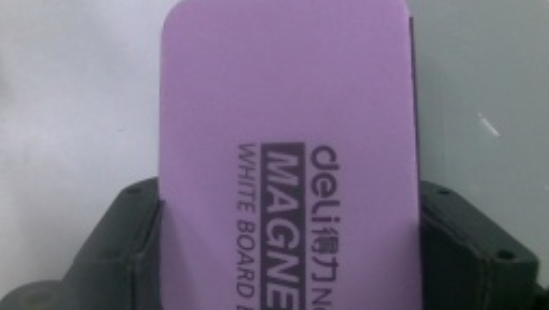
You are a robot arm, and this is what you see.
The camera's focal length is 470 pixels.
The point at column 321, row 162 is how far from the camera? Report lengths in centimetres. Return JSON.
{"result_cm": 7.7}
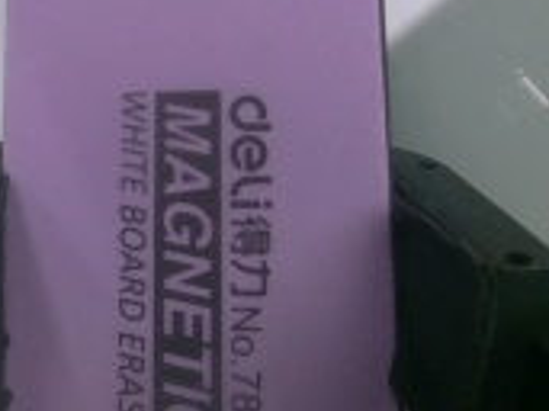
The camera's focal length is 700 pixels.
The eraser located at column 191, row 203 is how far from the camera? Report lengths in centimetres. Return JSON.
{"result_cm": 7.6}
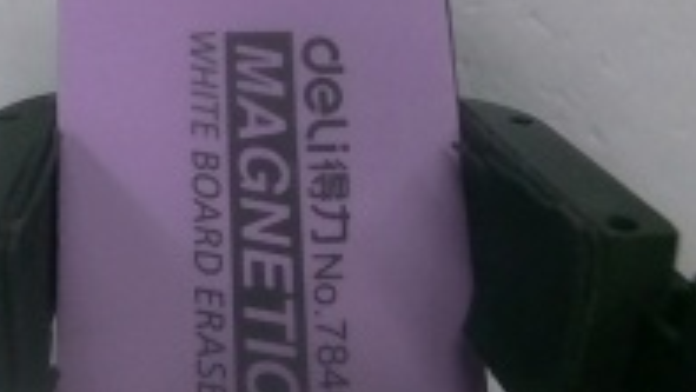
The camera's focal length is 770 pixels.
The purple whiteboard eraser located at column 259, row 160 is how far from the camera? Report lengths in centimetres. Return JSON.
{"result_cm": 8.6}
